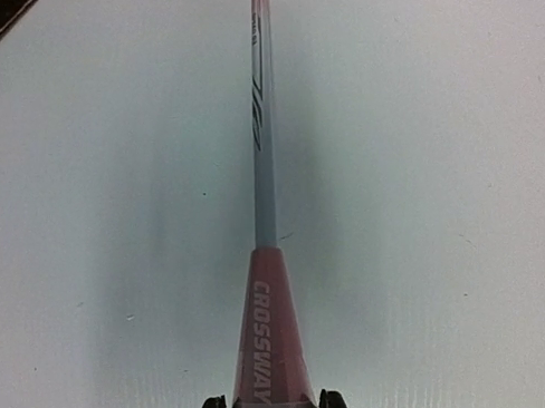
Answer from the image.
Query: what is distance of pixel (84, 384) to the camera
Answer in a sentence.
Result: From where the picture was taken, pixel (84, 384) is about 7.7 in away.
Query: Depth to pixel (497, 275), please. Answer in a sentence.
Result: From the lens, pixel (497, 275) is about 7.7 in away.
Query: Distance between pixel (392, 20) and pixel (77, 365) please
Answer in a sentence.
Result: Pixel (77, 365) lies at a distance from pixel (392, 20) of about 11.8 in.
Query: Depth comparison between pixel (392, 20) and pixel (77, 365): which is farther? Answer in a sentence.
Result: Seen from the camera, of pixel (392, 20) and pixel (77, 365) the further one is pixel (392, 20).
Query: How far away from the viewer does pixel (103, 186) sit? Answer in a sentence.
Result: From the lens, pixel (103, 186) is about 8.6 in away.
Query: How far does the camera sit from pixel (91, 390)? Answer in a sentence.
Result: Pixel (91, 390) is at a depth of 7.7 in.
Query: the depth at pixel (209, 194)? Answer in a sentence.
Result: Looking through the camera, pixel (209, 194) is about 8.4 in away.
